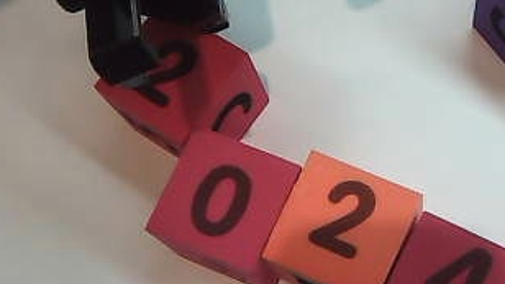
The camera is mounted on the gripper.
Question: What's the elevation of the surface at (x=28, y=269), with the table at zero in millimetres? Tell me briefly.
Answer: It's 0 mm up.

